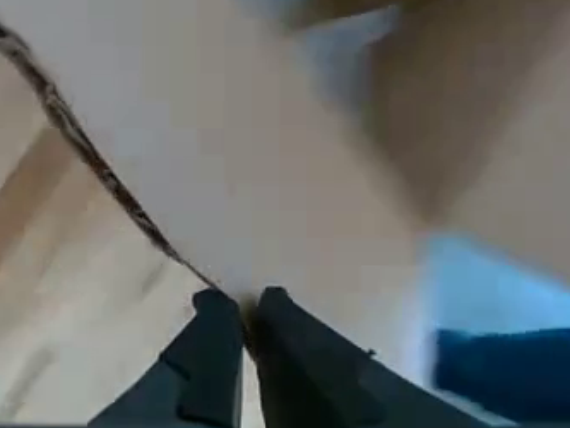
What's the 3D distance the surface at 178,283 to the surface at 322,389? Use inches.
Approximately 16.1 inches.

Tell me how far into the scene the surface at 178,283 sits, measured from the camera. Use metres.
Depth: 0.465 metres.

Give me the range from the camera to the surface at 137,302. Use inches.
Its depth is about 17.5 inches.

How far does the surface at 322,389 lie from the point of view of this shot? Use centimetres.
I'd estimate 6.8 centimetres.

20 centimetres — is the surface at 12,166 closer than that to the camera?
No

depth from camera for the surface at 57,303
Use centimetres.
It's roughly 40.8 centimetres from the lens.

